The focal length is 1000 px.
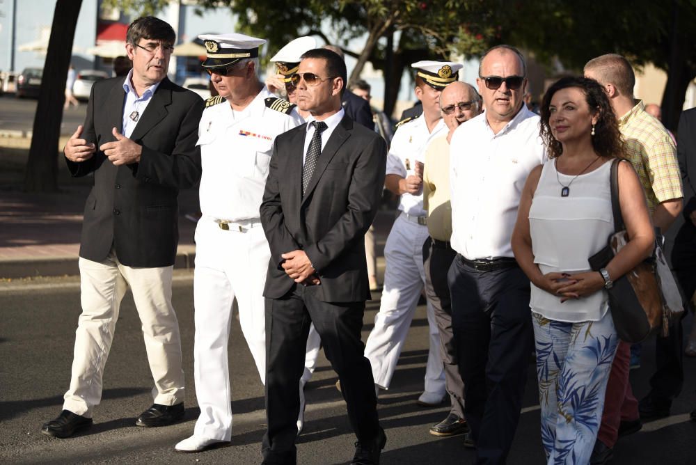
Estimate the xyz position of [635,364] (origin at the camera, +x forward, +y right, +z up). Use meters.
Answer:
(7.18, 2.06, -0.95)

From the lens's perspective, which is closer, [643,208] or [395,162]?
[643,208]

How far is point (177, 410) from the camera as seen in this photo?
18.3 ft

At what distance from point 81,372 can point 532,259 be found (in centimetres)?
249

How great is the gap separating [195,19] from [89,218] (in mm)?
53159

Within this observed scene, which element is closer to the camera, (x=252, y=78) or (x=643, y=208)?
(x=643, y=208)

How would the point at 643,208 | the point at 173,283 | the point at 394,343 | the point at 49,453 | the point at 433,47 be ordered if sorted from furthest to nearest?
the point at 433,47 → the point at 173,283 → the point at 394,343 → the point at 49,453 → the point at 643,208

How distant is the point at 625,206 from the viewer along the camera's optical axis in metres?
4.09

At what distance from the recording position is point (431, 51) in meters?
21.8

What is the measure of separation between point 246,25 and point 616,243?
1855cm

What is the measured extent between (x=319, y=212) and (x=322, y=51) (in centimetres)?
77

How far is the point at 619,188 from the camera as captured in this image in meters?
4.09

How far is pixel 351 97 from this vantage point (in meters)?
8.29

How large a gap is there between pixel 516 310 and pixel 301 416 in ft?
4.81

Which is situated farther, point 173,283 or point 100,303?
point 173,283

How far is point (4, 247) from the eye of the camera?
10.1 m

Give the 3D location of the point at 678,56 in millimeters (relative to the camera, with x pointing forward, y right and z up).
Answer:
(23250, 7708, 4109)

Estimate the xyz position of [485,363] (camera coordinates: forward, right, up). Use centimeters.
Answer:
(494, 68, -65)

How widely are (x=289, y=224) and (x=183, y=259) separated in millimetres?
5850

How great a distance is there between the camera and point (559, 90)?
4281mm

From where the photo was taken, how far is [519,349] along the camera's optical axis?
4621 millimetres

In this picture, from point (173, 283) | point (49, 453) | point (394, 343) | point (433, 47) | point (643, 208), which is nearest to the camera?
point (643, 208)

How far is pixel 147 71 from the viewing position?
5277mm
